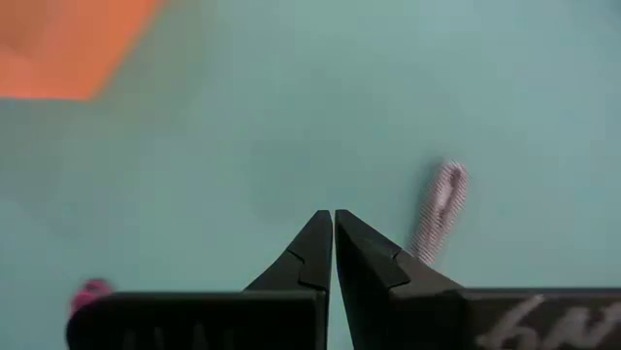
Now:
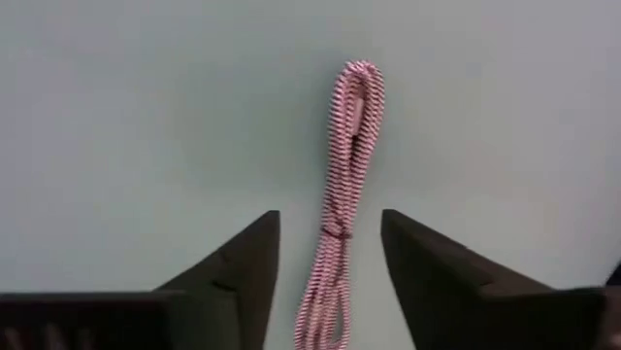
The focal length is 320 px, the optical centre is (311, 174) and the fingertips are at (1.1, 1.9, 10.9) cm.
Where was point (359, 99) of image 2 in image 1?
[450, 187]
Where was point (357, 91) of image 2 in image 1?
[451, 181]
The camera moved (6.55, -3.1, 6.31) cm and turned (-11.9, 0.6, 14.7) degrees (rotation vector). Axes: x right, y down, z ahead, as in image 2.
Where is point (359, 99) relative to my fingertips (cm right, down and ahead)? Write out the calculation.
Same point in image 1: (450, 187)
Lens distortion: small
Without the rotation = (450, 187) rotated by (11.9, -0.6, -14.7) degrees = (440, 84)
Parallax in x = 440 - 359 = 81 px
Pixels from centre = 440 - 311 = 129 px
Depth = (focal length · move right - pixels from centre · move ahead) / parallax = (320 · 6.55 - 129 · 6.31) / 81 = (2096 - 813.99) / 81 = 1282.01 / 81 = 15.8 cm
Right of the camera = (x - centre x) · depth / focal length = (359 - 311) · 15.8 / 320 = 2.4 cm
Down from the camera = (y - centre y) · depth / focal length = (99 - 174) · 15.8 / 320 = -3.7 cm
Offset = (right, down, depth) - fingertips = (2.4, -3.7, 15.8) - (1.1, 1.9, 10.9) = (1.3, -5.6, 4.9) cm
Between the fingers? no
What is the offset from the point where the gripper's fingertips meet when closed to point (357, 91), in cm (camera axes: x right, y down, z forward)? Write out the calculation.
Same point in image 1: (451, 181)
Lens distortion: small
Without the rotation = (451, 181) rotated by (11.9, -0.6, -14.7) degrees = (440, 78)
Parallax in x = 440 - 357 = 83 px
Pixels from centre = 440 - 311 = 129 px
Depth = (focal length · move right - pixels from centre · move ahead) / parallax = (320 · 6.55 - 129 · 6.31) / 83 = (2096 - 813.99) / 83 = 1282.01 / 83 = 15.4 cm
Right of the camera = (x - centre x) · depth / focal length = (357 - 311) · 15.4 / 320 = 2.2 cm
Down from the camera = (y - centre y) · depth / focal length = (91 - 174) · 15.4 / 320 = -4.0 cm
Offset = (right, down, depth) - fingertips = (2.2, -4.0, 15.4) - (1.1, 1.9, 10.9) = (1.1, -5.9, 4.5) cm
Between the fingers? no
